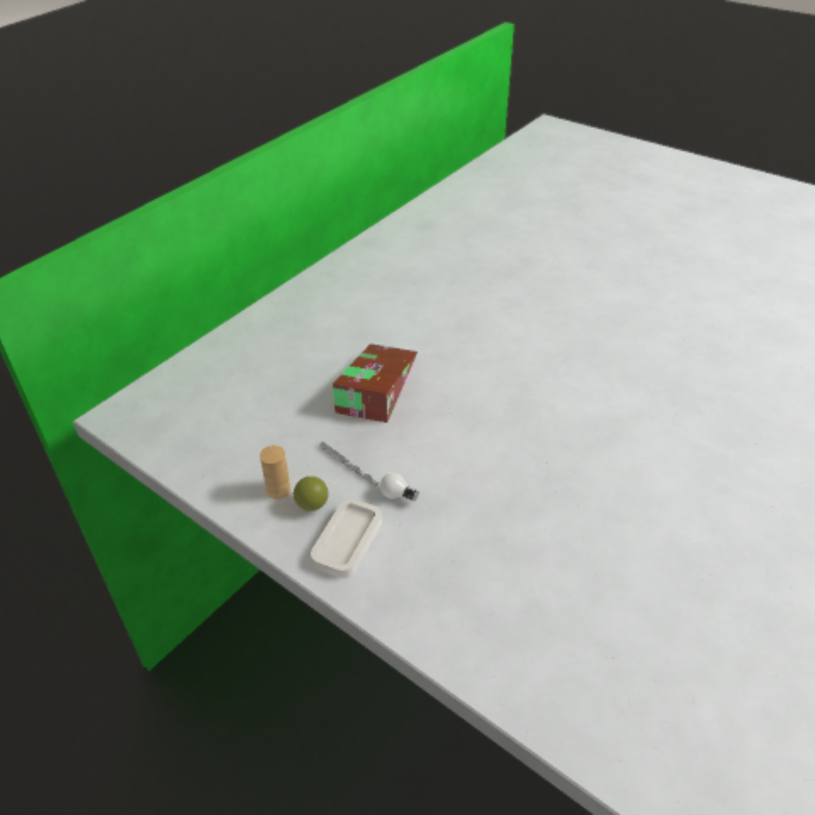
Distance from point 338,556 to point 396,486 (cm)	10
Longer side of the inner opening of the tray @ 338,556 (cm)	8
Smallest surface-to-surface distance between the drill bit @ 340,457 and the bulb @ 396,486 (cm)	1
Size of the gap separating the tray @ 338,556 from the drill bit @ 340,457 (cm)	4
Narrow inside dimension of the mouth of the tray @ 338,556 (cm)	4
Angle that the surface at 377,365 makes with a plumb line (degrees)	71
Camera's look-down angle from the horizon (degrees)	43
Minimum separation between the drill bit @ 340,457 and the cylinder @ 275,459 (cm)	6
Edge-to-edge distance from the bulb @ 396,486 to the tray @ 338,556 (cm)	2
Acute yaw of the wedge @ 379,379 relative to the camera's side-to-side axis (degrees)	74
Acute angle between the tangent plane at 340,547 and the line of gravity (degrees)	90
